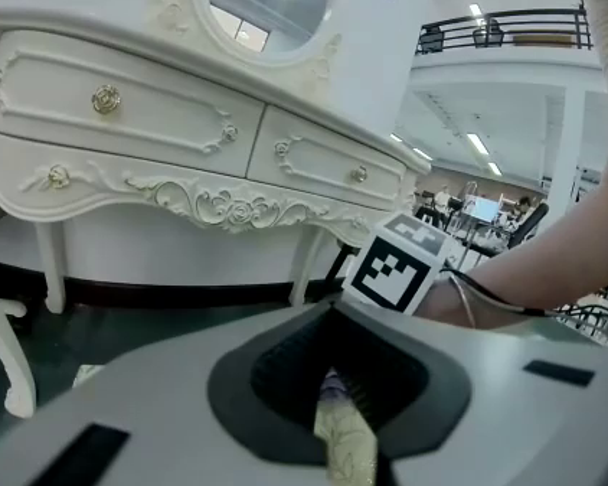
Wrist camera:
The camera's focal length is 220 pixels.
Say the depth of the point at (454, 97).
About 93.7 inches.
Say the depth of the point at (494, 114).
About 90.5 inches.
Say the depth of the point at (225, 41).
About 17.5 inches.
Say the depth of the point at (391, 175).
About 17.6 inches.
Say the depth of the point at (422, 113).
About 130.5 inches.
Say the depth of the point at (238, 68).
About 8.7 inches.
